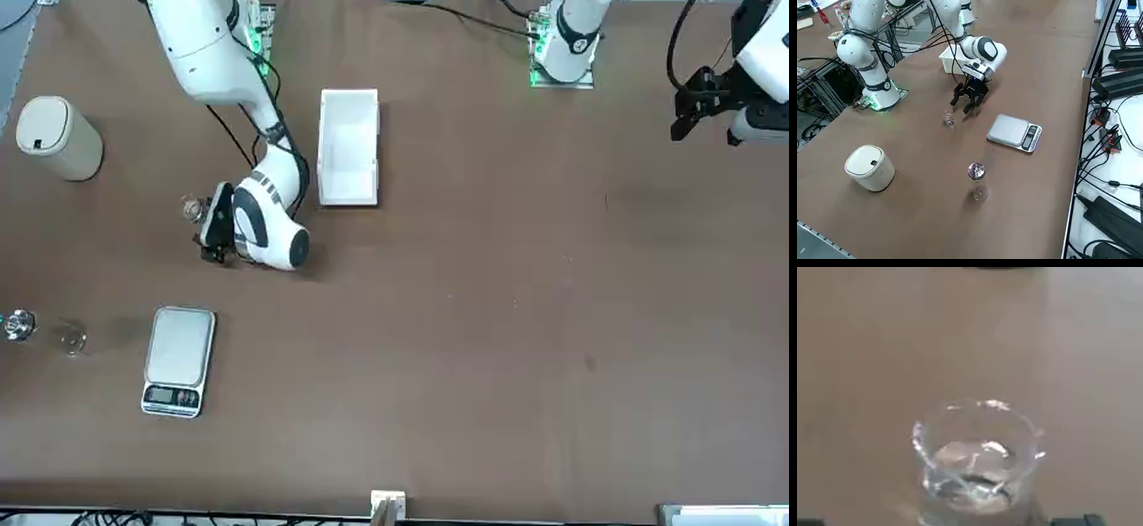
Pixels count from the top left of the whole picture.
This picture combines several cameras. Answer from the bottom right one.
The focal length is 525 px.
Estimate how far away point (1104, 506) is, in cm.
25.3
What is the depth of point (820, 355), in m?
0.349
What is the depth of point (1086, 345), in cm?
39.4
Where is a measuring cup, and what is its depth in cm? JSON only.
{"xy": [977, 511], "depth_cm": 19.6}
